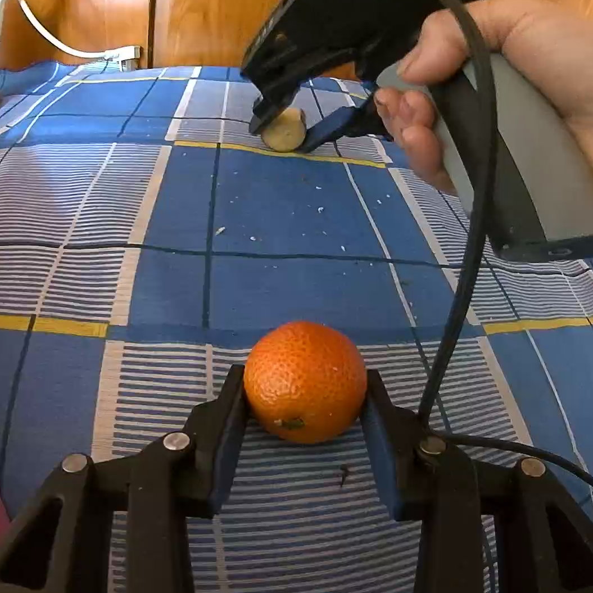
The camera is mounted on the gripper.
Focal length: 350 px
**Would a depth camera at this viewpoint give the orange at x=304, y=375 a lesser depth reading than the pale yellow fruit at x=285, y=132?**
yes

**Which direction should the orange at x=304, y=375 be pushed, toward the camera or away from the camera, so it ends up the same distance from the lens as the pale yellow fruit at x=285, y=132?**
away from the camera

